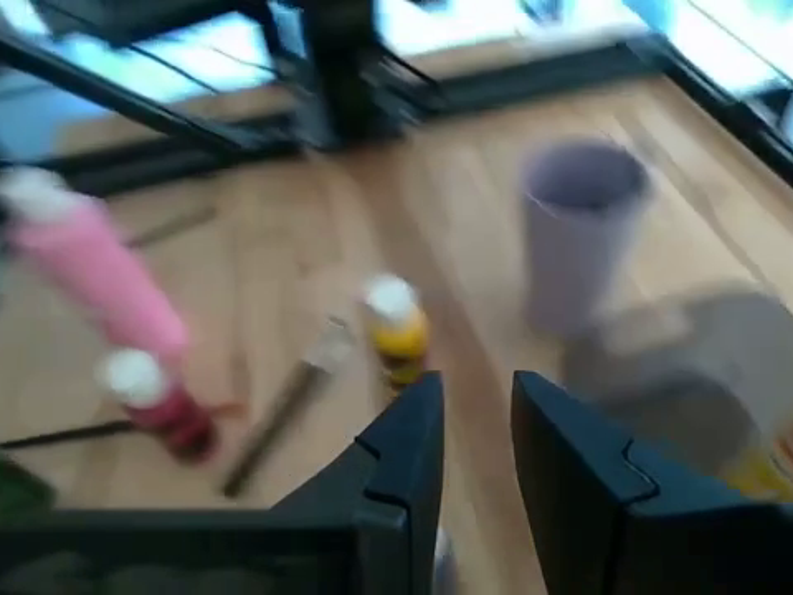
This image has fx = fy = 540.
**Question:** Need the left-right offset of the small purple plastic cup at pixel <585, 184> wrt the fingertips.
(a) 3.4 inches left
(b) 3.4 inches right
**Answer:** b

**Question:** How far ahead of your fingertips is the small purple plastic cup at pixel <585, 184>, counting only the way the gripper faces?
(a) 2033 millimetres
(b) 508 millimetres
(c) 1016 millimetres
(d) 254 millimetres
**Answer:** d

